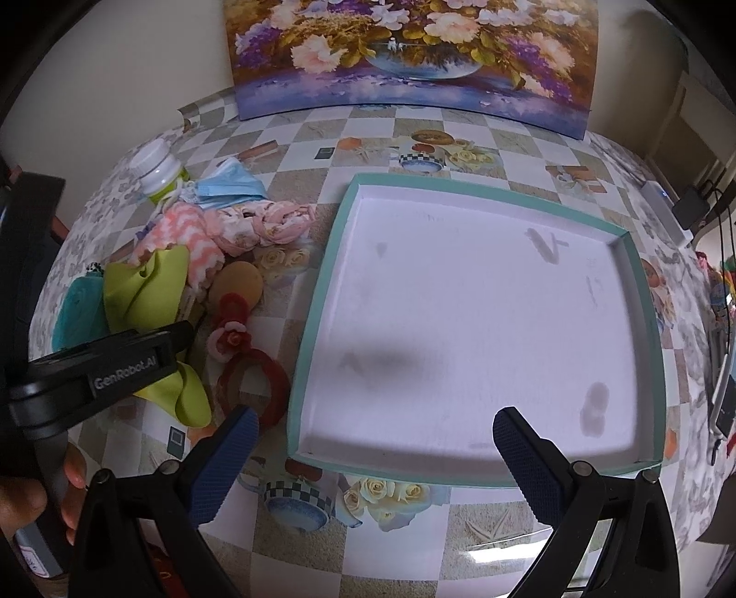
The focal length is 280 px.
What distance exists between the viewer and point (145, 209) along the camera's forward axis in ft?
0.99

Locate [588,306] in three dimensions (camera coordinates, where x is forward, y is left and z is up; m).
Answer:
(0.198, -0.192, 0.016)

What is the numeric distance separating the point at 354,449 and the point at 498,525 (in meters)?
0.12

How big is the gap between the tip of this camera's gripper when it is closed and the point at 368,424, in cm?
5.8

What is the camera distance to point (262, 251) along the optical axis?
242mm

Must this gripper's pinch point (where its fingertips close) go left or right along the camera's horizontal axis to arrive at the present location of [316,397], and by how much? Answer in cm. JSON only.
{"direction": "left", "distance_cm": 4.0}

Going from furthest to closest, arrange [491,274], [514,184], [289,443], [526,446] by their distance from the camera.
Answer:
[514,184], [491,274], [289,443], [526,446]

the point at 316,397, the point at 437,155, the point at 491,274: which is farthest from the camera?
the point at 437,155

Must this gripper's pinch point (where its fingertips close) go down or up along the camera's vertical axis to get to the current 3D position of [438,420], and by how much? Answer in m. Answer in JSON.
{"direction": "down", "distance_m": 0.027}

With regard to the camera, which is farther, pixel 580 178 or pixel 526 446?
pixel 580 178

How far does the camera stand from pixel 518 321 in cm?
19.8

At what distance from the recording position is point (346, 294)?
21.5 centimetres

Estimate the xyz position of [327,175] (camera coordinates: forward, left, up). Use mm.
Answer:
(276, 49, 163)

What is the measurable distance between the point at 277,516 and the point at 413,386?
5.39 inches

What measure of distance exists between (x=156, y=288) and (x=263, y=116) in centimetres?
39.1

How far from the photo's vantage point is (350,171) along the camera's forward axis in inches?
10.85

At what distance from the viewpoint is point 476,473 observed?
161 mm

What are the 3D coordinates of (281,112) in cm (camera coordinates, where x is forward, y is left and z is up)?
(35.9, 15.4, 35.6)

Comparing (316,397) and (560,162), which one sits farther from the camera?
(560,162)

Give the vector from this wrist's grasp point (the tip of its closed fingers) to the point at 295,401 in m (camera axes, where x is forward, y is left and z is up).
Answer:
(0.035, 0.048, -0.011)

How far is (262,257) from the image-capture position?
23.9 centimetres

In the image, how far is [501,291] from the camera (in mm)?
208

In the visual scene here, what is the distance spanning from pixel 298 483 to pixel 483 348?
162 millimetres

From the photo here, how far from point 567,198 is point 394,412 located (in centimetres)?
30.5

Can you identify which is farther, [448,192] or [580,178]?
[580,178]

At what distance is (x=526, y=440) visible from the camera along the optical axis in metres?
0.08

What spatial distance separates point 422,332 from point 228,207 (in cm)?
20.4
